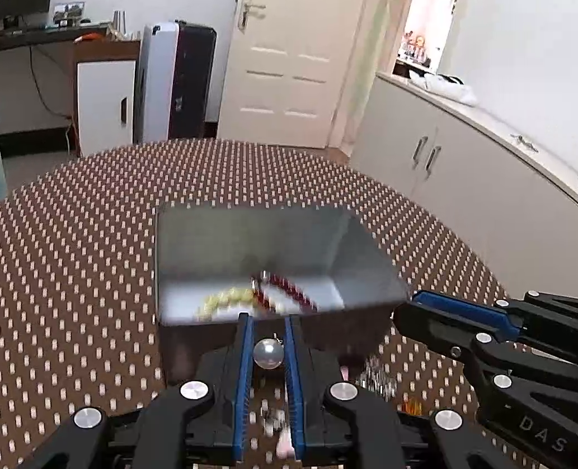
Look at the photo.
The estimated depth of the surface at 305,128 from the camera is 2.35 m.
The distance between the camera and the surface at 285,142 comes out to 2.37 m.
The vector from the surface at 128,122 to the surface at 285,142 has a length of 1.22 m.
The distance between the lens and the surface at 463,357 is 0.12 m.
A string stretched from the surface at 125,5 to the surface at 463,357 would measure 2.13 m.
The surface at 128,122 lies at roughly 1.39 m from the camera.
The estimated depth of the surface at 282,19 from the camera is 1.81 m.
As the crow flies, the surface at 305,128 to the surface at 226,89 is 0.64 m.
